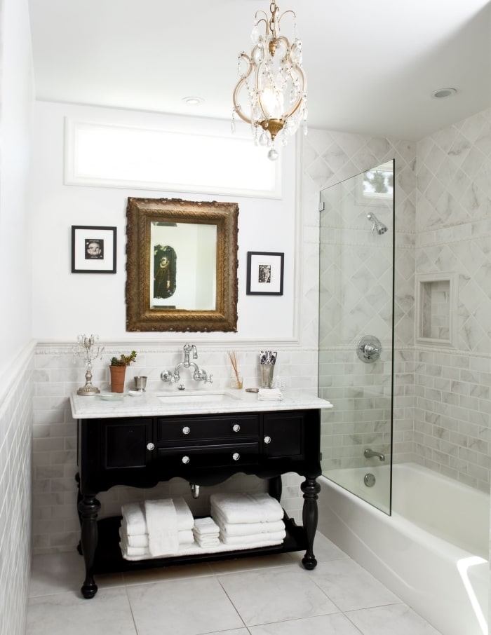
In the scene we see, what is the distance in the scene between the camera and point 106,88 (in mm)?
3059

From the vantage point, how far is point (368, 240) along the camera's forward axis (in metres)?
3.10

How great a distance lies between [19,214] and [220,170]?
5.37 ft

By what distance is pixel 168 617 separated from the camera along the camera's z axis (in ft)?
8.38

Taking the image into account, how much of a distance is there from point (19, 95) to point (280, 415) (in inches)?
74.6

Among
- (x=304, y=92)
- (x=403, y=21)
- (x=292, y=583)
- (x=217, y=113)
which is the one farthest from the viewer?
(x=217, y=113)

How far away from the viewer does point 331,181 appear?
3.72 m

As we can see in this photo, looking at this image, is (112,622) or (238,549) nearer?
(112,622)

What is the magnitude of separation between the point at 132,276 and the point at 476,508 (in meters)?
2.35

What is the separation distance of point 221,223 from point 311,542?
188 cm

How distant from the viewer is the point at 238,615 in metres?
2.57

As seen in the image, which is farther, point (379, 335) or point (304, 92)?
point (379, 335)

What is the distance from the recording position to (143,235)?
3.36 meters

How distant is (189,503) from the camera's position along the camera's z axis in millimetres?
3482

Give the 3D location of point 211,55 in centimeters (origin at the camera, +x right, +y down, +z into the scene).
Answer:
(-16, -121, 266)

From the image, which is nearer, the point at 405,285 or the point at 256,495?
the point at 256,495

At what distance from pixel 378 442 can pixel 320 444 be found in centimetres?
38

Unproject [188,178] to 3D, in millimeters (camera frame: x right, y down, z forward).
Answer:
(-344, -837, 3471)

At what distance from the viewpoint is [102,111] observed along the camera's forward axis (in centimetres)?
334

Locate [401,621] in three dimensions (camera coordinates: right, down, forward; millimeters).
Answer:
(686, 1337, 2537)

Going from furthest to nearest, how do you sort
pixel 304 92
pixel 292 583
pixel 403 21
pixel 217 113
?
pixel 217 113 > pixel 292 583 > pixel 403 21 > pixel 304 92

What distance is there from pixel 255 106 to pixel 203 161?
1551 mm

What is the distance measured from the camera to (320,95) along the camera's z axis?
3119 millimetres
